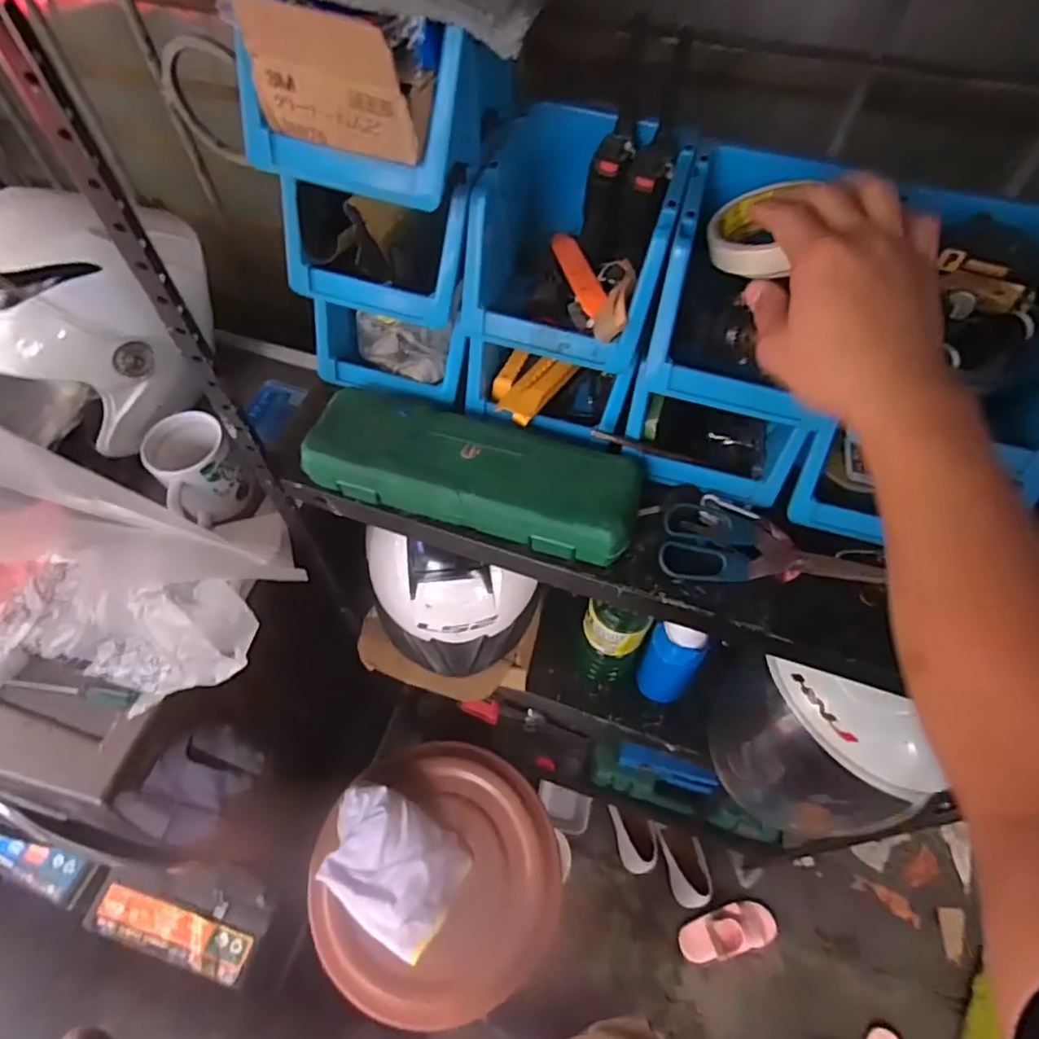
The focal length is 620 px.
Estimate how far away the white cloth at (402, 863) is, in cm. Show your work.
Edge pixels: (337, 806), (457, 892)
Actual size across the view ≈ 22.0 cm
Size in pixels = √((457 - 337)² + (892 - 806)²) = 148 px
Distance = focal length × actual size / size in pixels = 620 × 22.0 / 148 = 92.2 cm
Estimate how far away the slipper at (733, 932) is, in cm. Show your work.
Edge pixels: (679, 949), (775, 918)
Actual size across the view ≈ 20.2 cm
Size in pixels = √((775 - 679)² + (949 - 918)²) = 101 px
Distance = focal length × actual size / size in pixels = 620 × 20.2 / 101 = 124.0 cm
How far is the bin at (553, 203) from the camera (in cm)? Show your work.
Edge pixels: (603, 112), (531, 352)
Actual size across the view ≈ 19.9 cm
Size in pixels = √((603 - 531)² + (352 - 112)²) = 251 px
Distance = focal length × actual size / size in pixels = 620 × 19.9 / 251 = 49.2 cm
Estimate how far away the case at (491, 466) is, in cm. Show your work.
Edge pixels: (310, 429), (636, 519)
Actual size across the view ≈ 29.3 cm
Size in pixels = √((636 - 310)² + (519 - 429)²) = 338 px
Distance = focal length × actual size / size in pixels = 620 × 29.3 / 338 = 53.7 cm
